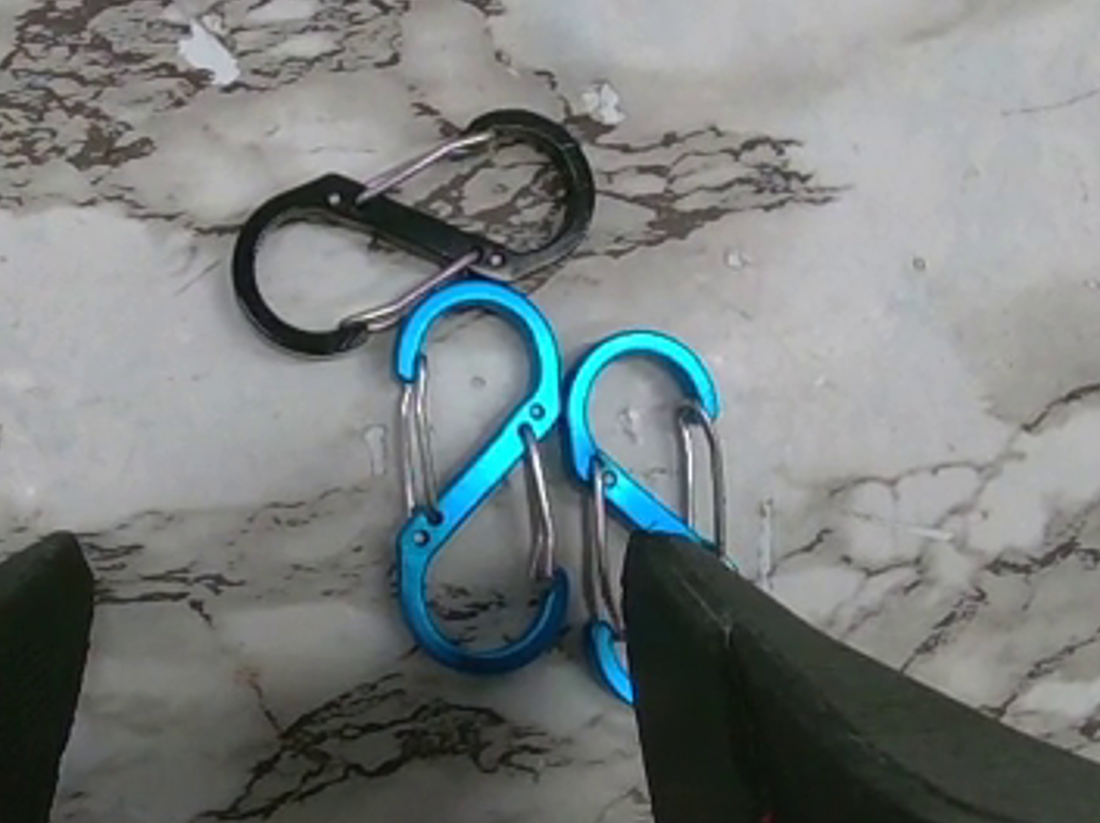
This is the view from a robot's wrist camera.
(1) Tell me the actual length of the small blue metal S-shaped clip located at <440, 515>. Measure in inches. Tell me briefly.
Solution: I'd say 2.0 in.
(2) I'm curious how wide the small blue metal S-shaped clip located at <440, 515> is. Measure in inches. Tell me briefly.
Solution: Just about 0.7 in.
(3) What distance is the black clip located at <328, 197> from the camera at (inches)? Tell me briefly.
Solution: The black clip located at <328, 197> sits about 6.2 in away.
